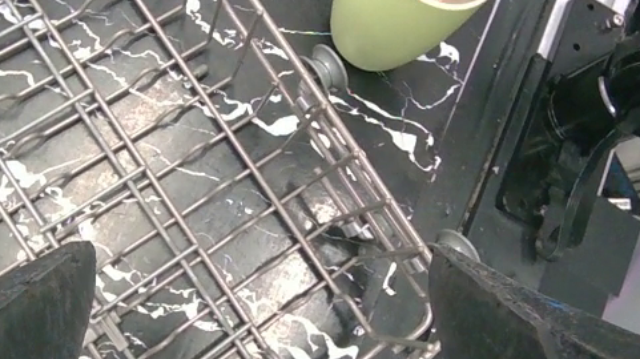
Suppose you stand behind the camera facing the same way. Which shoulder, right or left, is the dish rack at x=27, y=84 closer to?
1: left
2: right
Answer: 1
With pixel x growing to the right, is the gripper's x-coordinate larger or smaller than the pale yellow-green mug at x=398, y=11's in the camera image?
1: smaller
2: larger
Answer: 1
